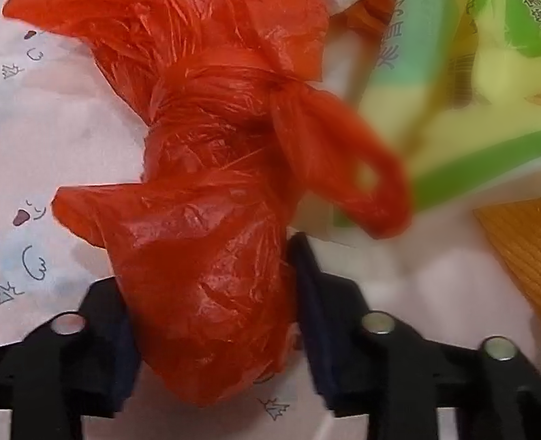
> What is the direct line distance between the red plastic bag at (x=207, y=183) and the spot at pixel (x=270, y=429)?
Just about 82mm.
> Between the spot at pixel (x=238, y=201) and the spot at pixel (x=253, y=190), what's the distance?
Somewhere around 5mm.
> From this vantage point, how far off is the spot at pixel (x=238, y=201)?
That's 96mm.
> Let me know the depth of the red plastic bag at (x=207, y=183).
Estimated at 98mm.
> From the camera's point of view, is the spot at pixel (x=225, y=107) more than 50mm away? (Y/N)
Y.
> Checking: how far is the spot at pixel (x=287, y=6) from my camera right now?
It's about 111mm away.
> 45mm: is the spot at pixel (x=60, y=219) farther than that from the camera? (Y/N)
Y.
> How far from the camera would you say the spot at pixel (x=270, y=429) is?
It's 123mm away.
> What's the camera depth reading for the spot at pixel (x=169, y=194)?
96mm or so.
